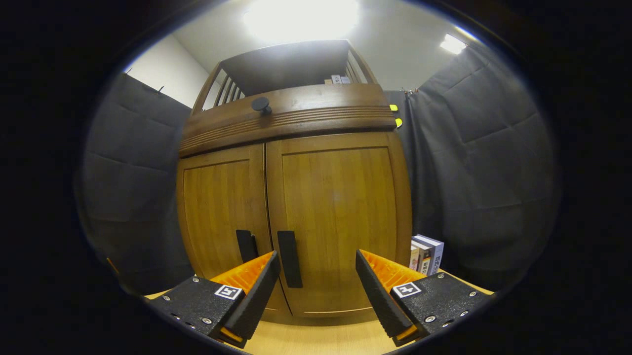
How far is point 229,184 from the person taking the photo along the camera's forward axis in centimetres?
28.7

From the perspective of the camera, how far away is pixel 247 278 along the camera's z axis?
89mm

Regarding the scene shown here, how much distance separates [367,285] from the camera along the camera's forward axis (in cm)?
9.6

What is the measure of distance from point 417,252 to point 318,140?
1.531 ft

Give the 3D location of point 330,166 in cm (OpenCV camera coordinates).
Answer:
(2.3, -2.9, 28.1)

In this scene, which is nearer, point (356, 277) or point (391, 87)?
point (356, 277)

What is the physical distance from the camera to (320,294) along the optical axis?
257 millimetres

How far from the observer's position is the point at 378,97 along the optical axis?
0.30 m

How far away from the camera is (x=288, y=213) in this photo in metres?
0.28

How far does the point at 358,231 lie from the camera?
263 mm

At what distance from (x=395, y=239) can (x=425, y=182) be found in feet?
2.55

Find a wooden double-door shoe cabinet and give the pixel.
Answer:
[296,197]

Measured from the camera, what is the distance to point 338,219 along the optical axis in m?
0.27

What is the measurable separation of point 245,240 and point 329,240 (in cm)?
15.0

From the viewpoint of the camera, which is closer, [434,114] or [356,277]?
[356,277]

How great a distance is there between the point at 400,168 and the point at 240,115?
0.36 meters

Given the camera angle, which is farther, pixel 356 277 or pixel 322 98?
pixel 322 98

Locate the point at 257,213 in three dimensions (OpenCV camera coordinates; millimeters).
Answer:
(-111, 70, 278)
